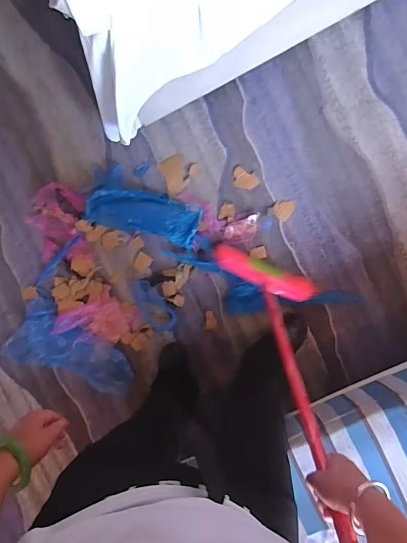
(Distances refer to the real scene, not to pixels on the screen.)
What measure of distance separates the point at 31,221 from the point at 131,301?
1.337 feet

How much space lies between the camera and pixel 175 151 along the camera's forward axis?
3.971 ft

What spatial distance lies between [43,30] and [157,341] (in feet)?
3.35

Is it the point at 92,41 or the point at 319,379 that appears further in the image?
the point at 319,379

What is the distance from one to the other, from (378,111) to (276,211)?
41.1cm

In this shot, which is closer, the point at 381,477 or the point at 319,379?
the point at 381,477

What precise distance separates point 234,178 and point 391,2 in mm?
641

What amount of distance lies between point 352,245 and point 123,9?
85.9cm

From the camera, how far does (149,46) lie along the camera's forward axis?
836 millimetres

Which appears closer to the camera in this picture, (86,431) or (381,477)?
(381,477)

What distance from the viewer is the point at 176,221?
3.870ft

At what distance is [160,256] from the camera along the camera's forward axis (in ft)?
3.98

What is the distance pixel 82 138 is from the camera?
4.008 ft

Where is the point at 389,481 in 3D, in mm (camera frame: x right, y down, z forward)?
(405, 463, 802)

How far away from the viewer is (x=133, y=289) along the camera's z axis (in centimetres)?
120.2

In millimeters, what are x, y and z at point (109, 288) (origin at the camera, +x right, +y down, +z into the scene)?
(-315, 62, 1228)

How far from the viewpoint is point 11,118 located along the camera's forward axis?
125.2 centimetres

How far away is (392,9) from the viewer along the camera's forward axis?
1.18 m

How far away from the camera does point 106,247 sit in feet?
4.05

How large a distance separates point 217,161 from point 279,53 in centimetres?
33.9

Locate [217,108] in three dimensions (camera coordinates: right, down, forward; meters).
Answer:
(0.039, -0.491, 1.215)
